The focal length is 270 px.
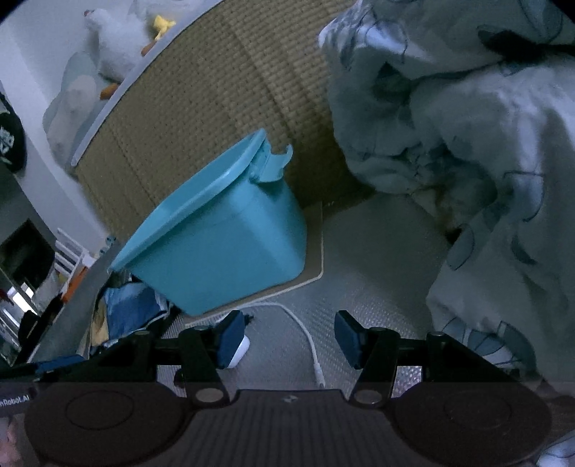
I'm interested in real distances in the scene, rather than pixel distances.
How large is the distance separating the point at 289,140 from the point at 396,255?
10.49 inches

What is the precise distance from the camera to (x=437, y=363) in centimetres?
6.5

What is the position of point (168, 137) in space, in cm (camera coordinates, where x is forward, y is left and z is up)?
(43.2, 22.6, 22.4)

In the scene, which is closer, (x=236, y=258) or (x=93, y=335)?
(x=236, y=258)

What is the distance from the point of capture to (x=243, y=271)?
314mm

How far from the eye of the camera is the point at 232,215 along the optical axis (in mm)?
262

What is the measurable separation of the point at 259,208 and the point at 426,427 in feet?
0.820

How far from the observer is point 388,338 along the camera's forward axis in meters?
0.082

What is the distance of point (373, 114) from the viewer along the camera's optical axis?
24.4cm

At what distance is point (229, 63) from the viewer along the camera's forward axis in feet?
1.161

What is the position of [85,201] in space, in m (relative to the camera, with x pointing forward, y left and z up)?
(0.630, 0.618, 0.166)

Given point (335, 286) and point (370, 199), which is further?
point (370, 199)

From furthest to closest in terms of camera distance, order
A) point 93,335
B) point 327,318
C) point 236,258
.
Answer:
point 93,335
point 236,258
point 327,318

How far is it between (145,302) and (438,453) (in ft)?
1.647

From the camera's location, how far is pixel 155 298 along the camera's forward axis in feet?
1.433

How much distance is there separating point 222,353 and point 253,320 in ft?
0.728

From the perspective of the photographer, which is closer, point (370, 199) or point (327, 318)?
point (327, 318)

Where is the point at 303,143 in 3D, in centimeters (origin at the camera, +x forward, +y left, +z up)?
(39.8, -2.4, 17.8)

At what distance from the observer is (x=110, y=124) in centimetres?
42.8

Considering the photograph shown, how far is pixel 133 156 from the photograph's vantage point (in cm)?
46.1

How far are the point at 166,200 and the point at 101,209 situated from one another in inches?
11.13

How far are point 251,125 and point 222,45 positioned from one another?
0.161 m

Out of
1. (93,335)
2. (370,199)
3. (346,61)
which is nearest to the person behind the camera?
(346,61)
